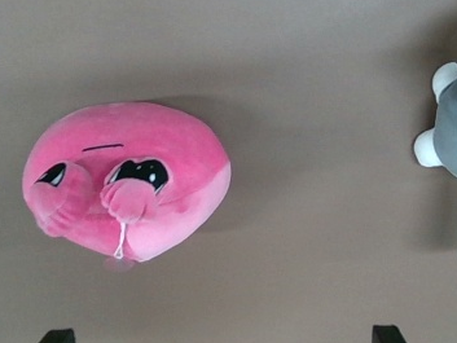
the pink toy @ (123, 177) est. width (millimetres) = 164
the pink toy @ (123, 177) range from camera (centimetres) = 36.6
